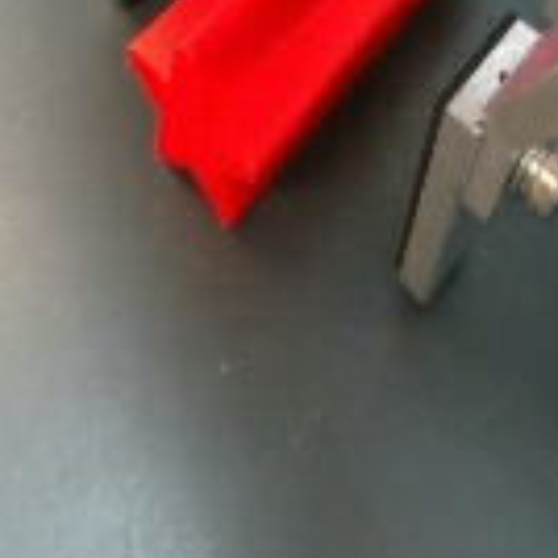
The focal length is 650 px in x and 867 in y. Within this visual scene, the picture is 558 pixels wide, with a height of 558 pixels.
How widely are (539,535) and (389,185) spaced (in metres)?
0.060

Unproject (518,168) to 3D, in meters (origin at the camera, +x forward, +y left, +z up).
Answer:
(0.106, -0.038, 0.013)

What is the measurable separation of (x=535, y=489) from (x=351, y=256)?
0.047m

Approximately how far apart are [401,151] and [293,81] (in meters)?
0.034

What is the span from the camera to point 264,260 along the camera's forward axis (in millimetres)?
136

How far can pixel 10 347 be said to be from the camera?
125 mm

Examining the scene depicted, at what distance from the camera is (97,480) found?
0.384 ft

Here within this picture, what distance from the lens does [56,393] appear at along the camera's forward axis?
0.122m

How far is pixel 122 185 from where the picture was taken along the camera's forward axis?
0.462 feet

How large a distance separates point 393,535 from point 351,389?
0.021 meters

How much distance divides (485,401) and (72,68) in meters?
0.108

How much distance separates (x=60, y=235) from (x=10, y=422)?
31mm

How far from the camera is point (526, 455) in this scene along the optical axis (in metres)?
0.124

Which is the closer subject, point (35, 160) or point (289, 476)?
point (289, 476)

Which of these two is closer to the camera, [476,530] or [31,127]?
[476,530]

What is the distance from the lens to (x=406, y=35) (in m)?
0.163

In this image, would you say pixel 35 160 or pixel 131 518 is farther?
pixel 35 160

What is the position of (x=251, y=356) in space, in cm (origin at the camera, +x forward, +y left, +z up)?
(12.8, 0.5, -1.1)

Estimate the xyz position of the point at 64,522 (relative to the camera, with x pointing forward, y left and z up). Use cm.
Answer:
(11.4, 3.8, -3.2)

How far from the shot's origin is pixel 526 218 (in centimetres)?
14.4

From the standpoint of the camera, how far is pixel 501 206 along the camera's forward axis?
145 mm
